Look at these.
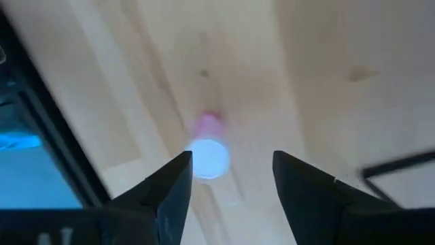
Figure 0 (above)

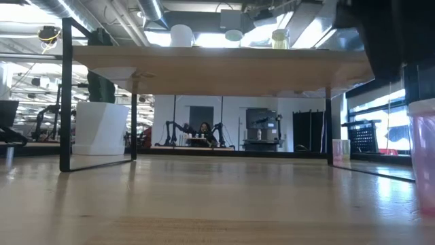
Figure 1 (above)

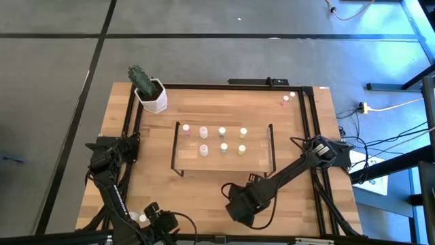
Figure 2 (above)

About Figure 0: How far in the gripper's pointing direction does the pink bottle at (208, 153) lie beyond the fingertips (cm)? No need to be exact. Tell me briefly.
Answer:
Roughly 2cm.
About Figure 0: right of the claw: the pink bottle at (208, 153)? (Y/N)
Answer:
N
